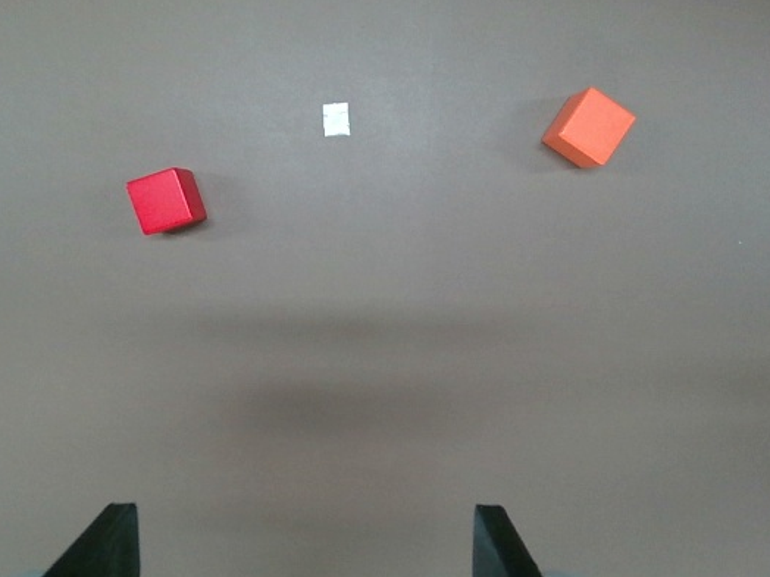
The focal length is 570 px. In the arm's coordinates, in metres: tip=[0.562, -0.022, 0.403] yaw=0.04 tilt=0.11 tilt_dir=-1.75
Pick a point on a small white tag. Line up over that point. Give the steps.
Small white tag: pixel (334, 112)
Spot straight below the gripper: (343, 283)
Offset right in the picture ~ -0.005 m
Offset up in the picture ~ 0.164 m
Picture right, in the arm's axes = (cos(yaw), sin(yaw)) = (cos(0.04), sin(0.04)) = (0.999, 0.040)
Picture up, in the arm's axes = (-sin(yaw), cos(yaw)) = (-0.040, 0.999)
Move = offset right * picture right + offset up * picture up = -0.005 * (0.999, 0.040) + 0.164 * (-0.040, 0.999) = (-0.012, 0.164) m
Target = tip + move = (0.562, -0.022) + (-0.012, 0.164) = (0.550, 0.142) m
Distance to move = sqrt((-0.012)**2 + 0.164**2) = 0.164 m
Lined up already (within 0.02 m)? 0.164 >= 0.02, so no
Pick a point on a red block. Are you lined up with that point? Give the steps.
Red block: pixel (165, 197)
Spot straight below the gripper: (343, 283)
Offset right in the picture ~ -0.157 m
Offset up in the picture ~ 0.089 m
Picture right, in the arm's axes = (cos(yaw), sin(yaw)) = (cos(0.04), sin(0.04)) = (0.999, 0.040)
Picture up, in the arm's axes = (-sin(yaw), cos(yaw)) = (-0.040, 0.999)
Move = offset right * picture right + offset up * picture up = -0.157 * (0.999, 0.040) + 0.089 * (-0.040, 0.999) = (-0.160, 0.083) m
Target = tip + move = (0.562, -0.022) + (-0.160, 0.083) = (0.402, 0.061) m
Distance to move = sqrt((-0.160)**2 + 0.083**2) = 0.180 m
Lined up (within 0.02 m)? 0.180 >= 0.02, so no
